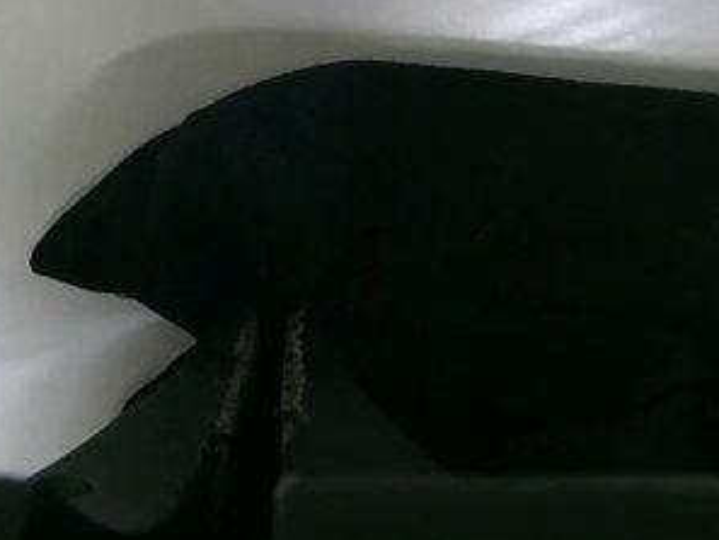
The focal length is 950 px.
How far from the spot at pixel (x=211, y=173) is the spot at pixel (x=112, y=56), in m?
0.021 metres
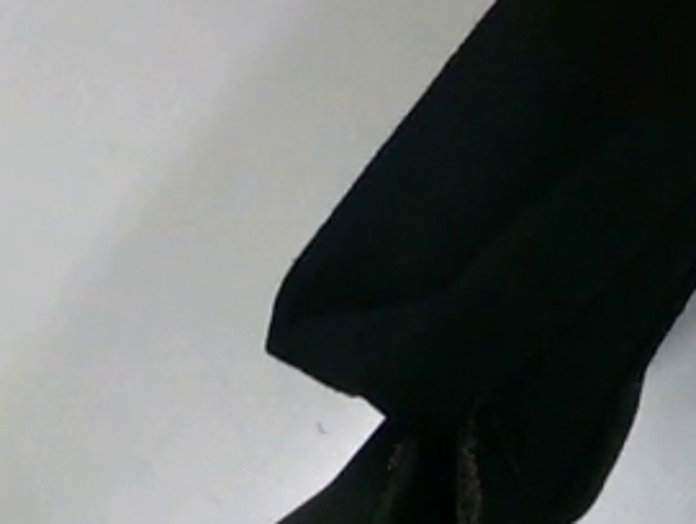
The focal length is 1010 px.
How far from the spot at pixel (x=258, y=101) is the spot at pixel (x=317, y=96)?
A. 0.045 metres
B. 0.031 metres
B
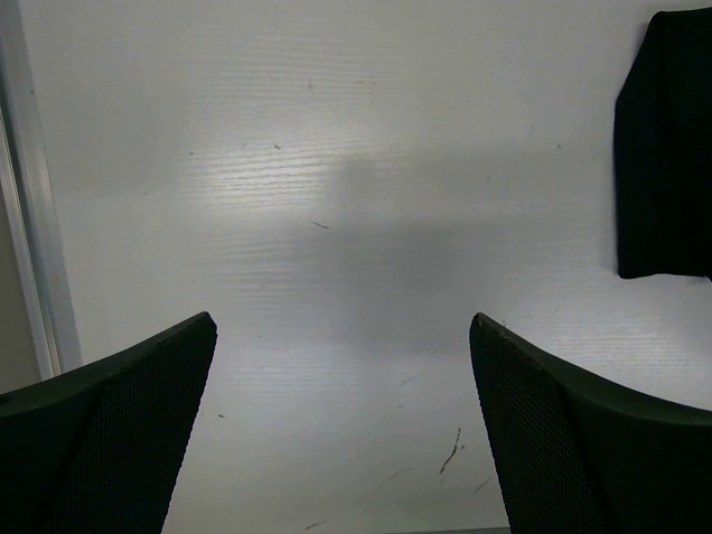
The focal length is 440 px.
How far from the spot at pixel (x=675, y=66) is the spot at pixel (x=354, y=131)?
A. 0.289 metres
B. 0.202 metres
B
